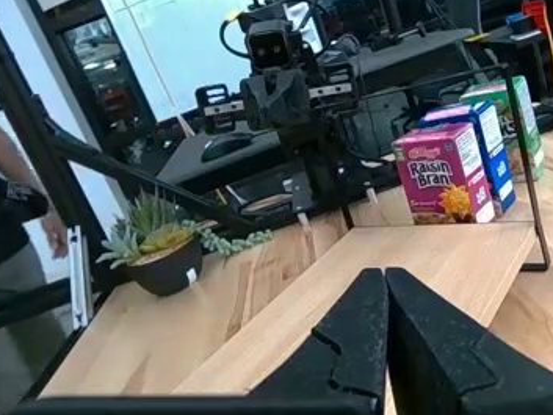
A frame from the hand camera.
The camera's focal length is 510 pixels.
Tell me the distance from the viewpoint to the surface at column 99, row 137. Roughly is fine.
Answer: 14 feet.
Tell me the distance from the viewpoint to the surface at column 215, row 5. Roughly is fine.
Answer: 13 feet.
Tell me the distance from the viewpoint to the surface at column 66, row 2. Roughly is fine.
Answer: 13 feet.
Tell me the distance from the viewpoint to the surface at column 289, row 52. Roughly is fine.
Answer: 2 feet.
